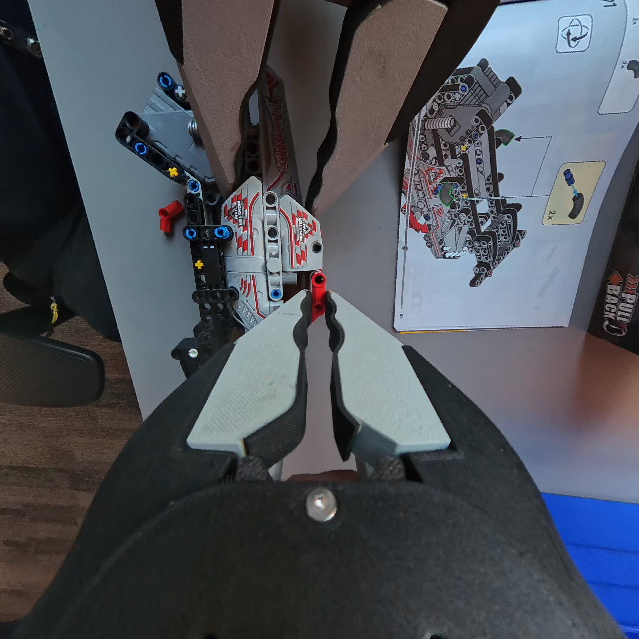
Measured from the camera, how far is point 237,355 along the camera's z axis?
90mm

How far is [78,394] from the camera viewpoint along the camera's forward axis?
30.1 cm

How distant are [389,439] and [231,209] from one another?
12.6 centimetres

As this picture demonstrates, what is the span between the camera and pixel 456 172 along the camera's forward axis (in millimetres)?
170

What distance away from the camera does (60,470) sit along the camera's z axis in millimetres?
1284

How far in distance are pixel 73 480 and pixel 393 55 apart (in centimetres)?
193.3

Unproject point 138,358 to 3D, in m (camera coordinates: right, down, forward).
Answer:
(-0.160, 0.035, 0.237)

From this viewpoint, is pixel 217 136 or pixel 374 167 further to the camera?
pixel 374 167

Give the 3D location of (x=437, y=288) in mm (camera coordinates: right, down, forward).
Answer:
(88, -23, 200)

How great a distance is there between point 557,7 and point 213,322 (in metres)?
0.245

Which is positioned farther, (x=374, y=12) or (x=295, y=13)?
(x=295, y=13)

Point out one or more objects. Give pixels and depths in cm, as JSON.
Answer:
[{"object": "open instruction booklet", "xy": [501, 207], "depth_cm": 17.9}, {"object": "small red connector", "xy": [318, 282], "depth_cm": 14.8}]

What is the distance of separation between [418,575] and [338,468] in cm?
24.8

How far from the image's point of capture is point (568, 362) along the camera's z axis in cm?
21.4

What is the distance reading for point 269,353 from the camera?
0.301 ft

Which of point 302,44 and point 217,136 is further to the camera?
point 302,44

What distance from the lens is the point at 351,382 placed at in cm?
8.0

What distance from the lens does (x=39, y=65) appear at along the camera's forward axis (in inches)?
7.84
